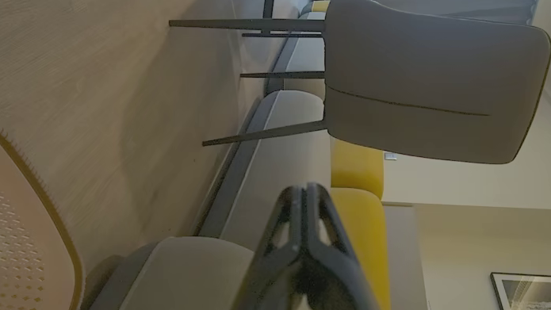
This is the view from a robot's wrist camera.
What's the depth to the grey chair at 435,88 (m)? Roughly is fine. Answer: 0.93m
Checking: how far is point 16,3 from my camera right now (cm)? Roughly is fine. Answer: 59cm
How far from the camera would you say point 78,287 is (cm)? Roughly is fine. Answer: 52cm
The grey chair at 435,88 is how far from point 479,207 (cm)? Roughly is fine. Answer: 193cm
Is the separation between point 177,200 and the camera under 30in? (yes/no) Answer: no
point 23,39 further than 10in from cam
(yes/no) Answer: yes
